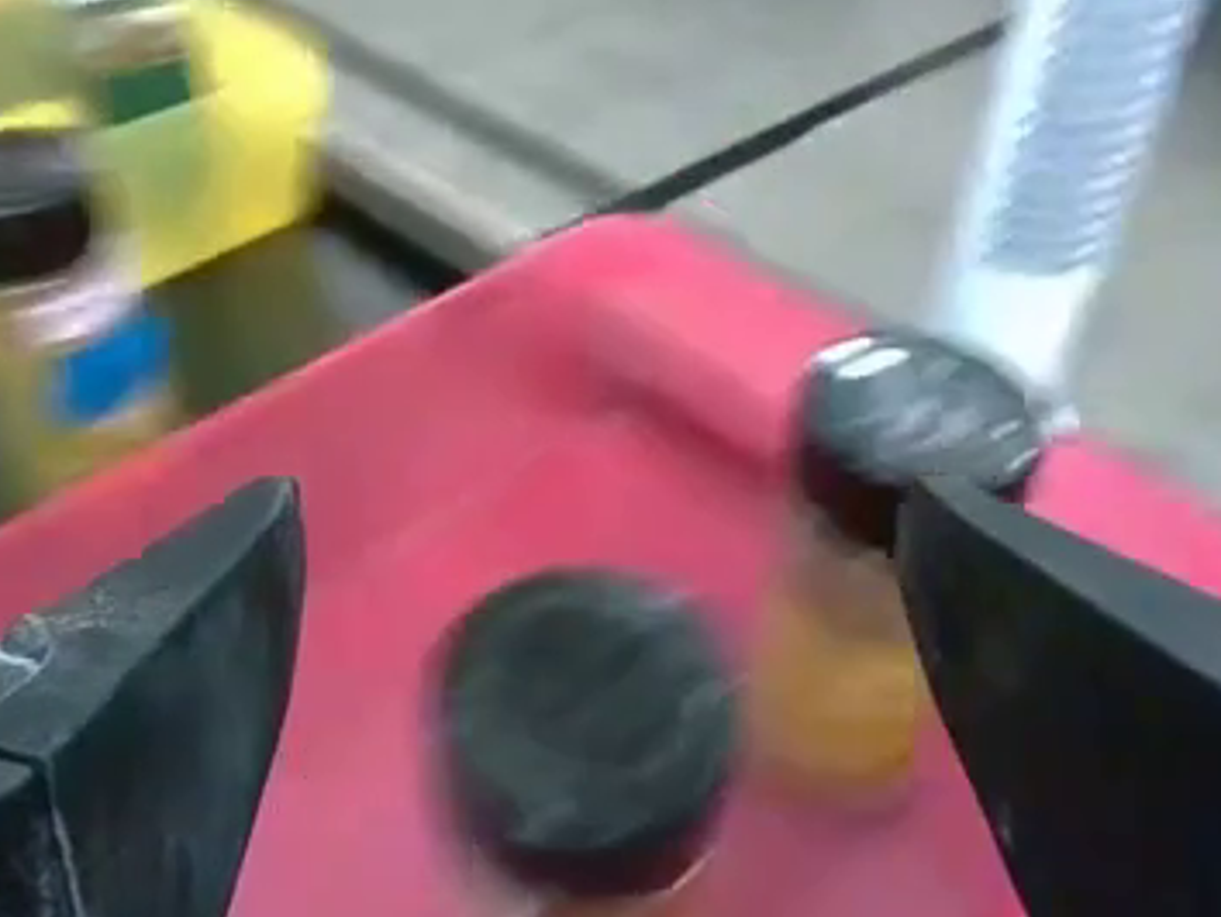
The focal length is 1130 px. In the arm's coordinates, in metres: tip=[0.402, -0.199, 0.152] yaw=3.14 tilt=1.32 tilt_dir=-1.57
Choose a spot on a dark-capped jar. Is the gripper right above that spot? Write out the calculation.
Dark-capped jar: at (581, 746)
Spot straight below the gripper: (605, 857)
Error right in the picture ≈ -0.003 m
Error up in the picture ≈ 0.016 m
Picture right, in the arm's axes = (cos(yaw), sin(yaw)) = (cos(3.14), sin(3.14)) = (-1.000, 0.002)
Picture up, in the arm's axes = (-sin(yaw), cos(yaw)) = (-0.002, -1.000)
Move = error right · picture right + error up · picture up = -0.003 · (-1.000, 0.002) + 0.016 · (-0.002, -1.000) = (0.003, -0.016) m
Target = tip + move = (0.402, -0.199) + (0.003, -0.016) = (0.405, -0.215) m
Distance to move = √(0.003² + (-0.016)²) = 0.016 m
Lined up (within 0.02 m)? 0.016 < 0.02, so yes
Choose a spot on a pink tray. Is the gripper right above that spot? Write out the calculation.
Pink tray: at (457, 477)
Spot straight below the gripper: (605, 857)
Error right in the picture ≈ -0.030 m
Error up in the picture ≈ 0.162 m
Picture right, in the arm's axes = (cos(yaw), sin(yaw)) = (cos(3.14), sin(3.14)) = (-1.000, 0.002)
Picture up, in the arm's axes = (-sin(yaw), cos(yaw)) = (-0.002, -1.000)
Move = error right · picture right + error up · picture up = -0.030 · (-1.000, 0.002) + 0.162 · (-0.002, -1.000) = (0.030, -0.162) m
Target = tip + move = (0.402, -0.199) + (0.030, -0.162) = (0.432, -0.361) m
Distance to move = √(0.030² + (-0.162)²) = 0.165 m
Lined up (within 0.02 m)? 0.165 ≥ 0.02, so no
